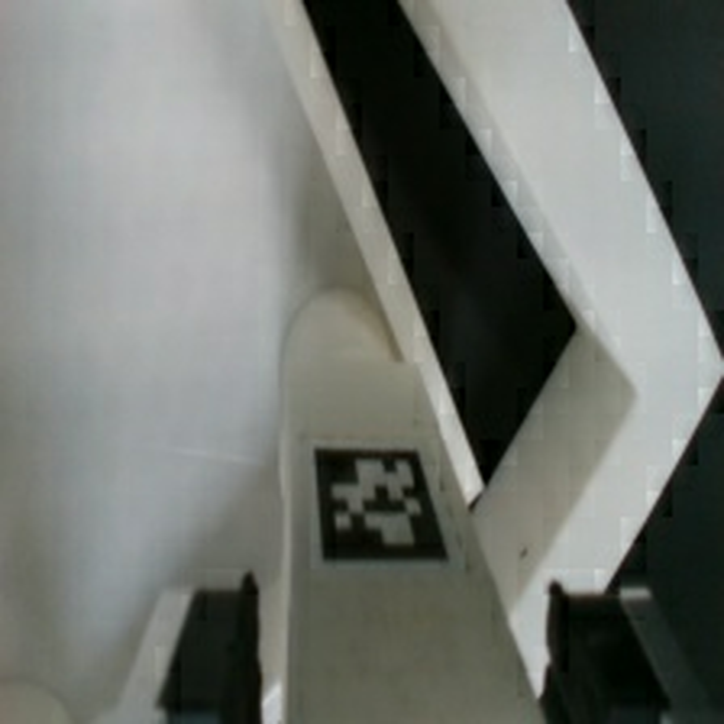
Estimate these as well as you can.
Point (509, 153) to point (580, 447), how far? Measure in metres. Number only.
=> 0.057
From the viewpoint of this shot, is point (580, 447) under 0.1 metres away?
=> No.
Range to point (192, 140)? Measure in metres. Number only.
=> 0.128
Tell me the distance between point (192, 140) and point (30, 580). Measure in metres. Number only.
=> 0.085
